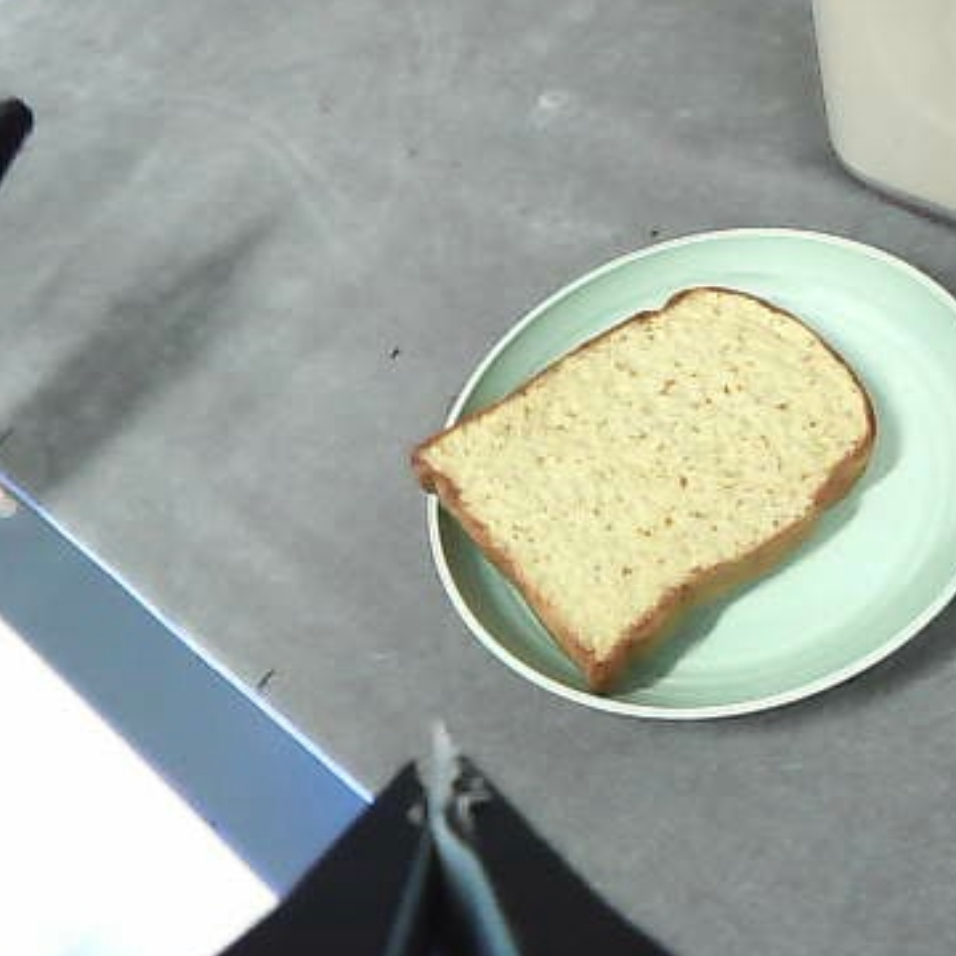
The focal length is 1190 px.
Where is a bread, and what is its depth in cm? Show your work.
Location: (670, 458)
Edges: (505, 573), (819, 341)
Size in pixels = sqrt((819 - 505)^2 + (573 - 341)^2) = 390 px
Real size ≈ 13.8 cm
Depth = focal length * real size / size in pixels = 1190 * 13.8 / 390 = 42.1 cm
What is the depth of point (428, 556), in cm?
46.3
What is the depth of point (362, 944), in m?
0.089
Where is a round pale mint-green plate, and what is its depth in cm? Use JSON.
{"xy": [888, 556], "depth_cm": 39.0}
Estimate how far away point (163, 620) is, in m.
0.495
